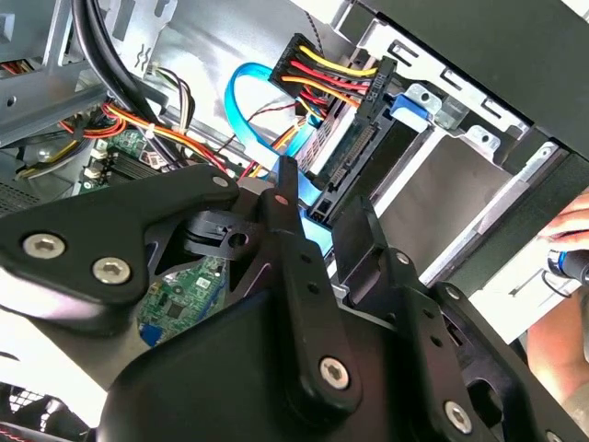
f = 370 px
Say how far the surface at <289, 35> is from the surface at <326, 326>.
~27.3 centimeters.

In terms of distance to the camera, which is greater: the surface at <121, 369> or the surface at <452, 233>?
The surface at <452, 233>.

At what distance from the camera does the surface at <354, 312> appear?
~9.3 centimeters.

